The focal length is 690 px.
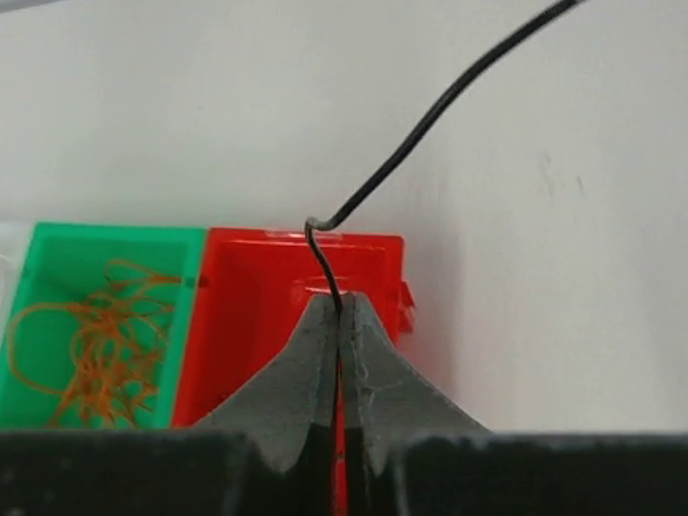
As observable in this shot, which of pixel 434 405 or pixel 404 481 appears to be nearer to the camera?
pixel 404 481

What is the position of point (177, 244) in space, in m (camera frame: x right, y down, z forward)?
(-0.102, -0.009, 0.421)

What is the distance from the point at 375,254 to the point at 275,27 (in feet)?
0.845

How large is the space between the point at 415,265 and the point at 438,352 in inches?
2.40

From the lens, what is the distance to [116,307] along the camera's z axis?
463mm

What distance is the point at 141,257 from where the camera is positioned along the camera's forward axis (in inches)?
17.40

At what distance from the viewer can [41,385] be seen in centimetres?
42.5

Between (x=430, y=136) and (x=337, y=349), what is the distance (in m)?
0.401

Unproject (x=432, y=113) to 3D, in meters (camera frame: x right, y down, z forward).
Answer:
(0.065, -0.106, 0.496)

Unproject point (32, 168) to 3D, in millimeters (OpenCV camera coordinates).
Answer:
(-254, -73, 555)

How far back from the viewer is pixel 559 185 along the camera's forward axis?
0.459 metres

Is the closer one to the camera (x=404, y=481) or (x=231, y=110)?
(x=404, y=481)

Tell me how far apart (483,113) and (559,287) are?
0.455 feet

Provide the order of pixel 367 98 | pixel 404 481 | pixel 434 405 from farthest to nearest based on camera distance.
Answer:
pixel 367 98, pixel 434 405, pixel 404 481

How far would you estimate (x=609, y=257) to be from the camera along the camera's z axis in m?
0.436

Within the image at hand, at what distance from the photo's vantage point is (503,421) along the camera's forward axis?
41.7cm

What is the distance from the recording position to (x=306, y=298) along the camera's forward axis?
1.509 feet

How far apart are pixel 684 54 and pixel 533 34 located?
105 millimetres

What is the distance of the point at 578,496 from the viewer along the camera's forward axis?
0.033m

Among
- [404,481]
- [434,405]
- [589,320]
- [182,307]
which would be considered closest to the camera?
[404,481]

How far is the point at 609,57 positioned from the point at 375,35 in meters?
0.176

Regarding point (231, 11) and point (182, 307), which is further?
point (231, 11)

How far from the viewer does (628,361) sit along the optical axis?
413 mm
